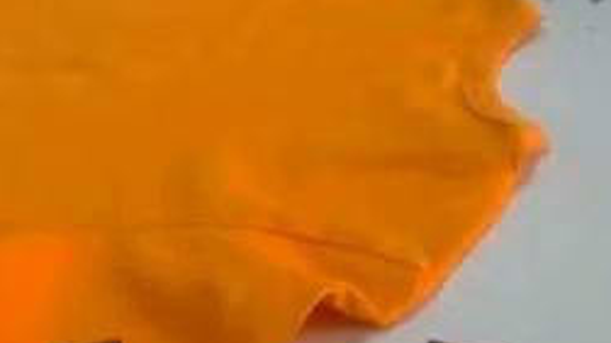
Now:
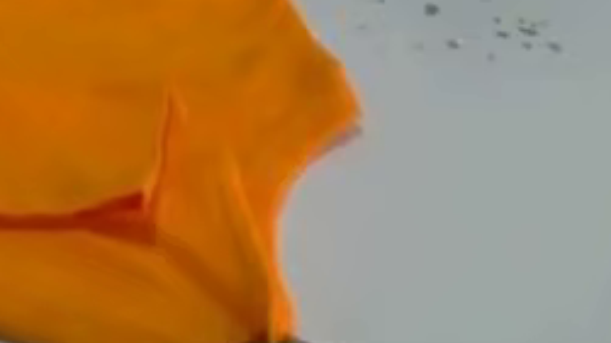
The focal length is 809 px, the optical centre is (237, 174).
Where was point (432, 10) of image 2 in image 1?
out of view
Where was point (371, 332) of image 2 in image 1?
out of view
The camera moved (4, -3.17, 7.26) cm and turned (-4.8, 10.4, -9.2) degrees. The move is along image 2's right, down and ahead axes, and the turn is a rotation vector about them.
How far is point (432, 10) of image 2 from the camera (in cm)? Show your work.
In image 1: out of view, so can't triangulate
Depth ≈ 46.2 cm
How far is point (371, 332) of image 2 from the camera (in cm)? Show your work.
In image 1: out of view, so can't triangulate
Depth ≈ 25.1 cm
